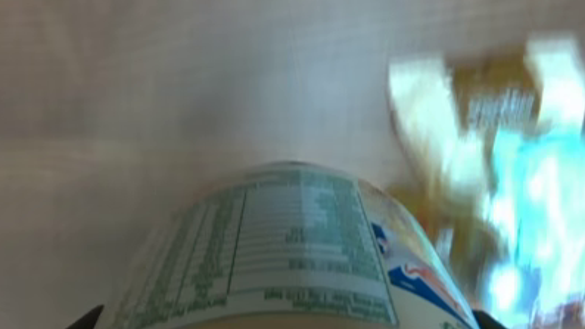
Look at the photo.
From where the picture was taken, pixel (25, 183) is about three hundred sixty-seven millimetres away.
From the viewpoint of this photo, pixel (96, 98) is three hundred sixty-six millimetres away.
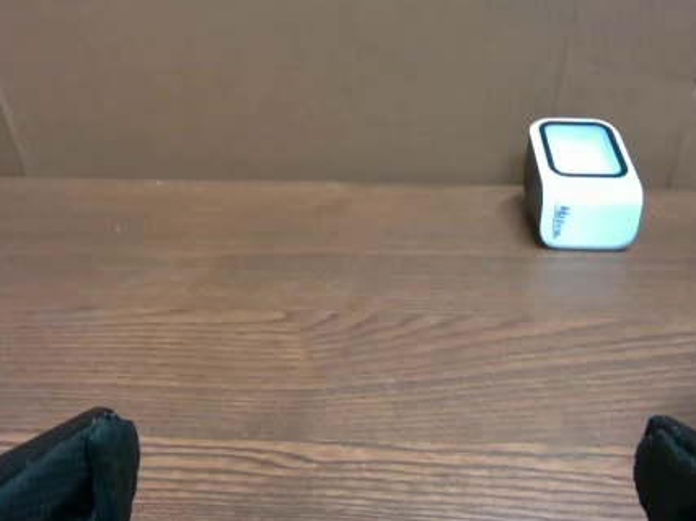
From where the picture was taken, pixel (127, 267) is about four hundred seventy-four millimetres away.
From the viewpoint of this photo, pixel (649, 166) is five hundred ninety-three millimetres away.
